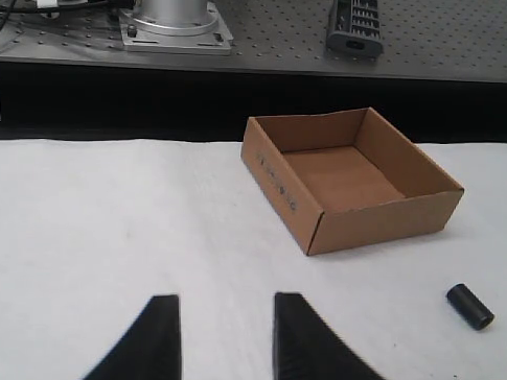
the box width: 17.2 centimeters
Euclidean distance the lone sleeve at (469, 306) to the box at (386, 224): 9.0 centimeters
depth at the lone sleeve: 40.5 centimeters
